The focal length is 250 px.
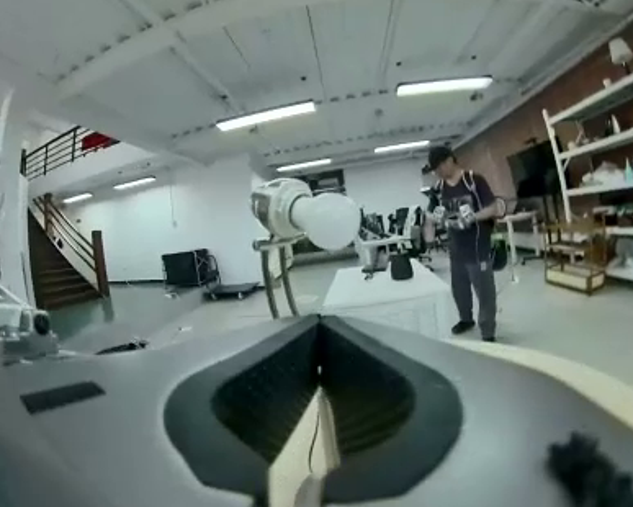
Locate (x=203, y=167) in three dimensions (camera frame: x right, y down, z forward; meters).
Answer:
(-2.282, -1.629, 4.453)

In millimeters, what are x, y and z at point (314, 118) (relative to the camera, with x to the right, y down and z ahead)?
(-40, -2225, 3659)

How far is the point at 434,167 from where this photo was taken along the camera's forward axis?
1.652 meters

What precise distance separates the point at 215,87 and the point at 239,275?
3.417m

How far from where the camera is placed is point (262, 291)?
15.705ft

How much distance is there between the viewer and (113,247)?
4.921 meters

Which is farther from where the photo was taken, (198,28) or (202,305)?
(202,305)

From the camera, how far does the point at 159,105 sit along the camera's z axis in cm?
249.7

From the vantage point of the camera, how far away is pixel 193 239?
473.8cm

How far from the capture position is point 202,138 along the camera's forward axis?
11.674 feet

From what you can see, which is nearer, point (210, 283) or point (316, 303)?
point (316, 303)

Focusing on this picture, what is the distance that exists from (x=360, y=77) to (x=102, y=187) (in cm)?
609.3

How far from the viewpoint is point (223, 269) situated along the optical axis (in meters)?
4.811

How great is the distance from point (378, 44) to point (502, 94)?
2708mm

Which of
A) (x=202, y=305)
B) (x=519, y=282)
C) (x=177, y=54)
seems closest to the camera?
(x=177, y=54)

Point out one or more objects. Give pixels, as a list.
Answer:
- bulb (324, 221)

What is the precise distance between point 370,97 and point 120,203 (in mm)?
5667

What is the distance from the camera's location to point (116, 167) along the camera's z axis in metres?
3.749
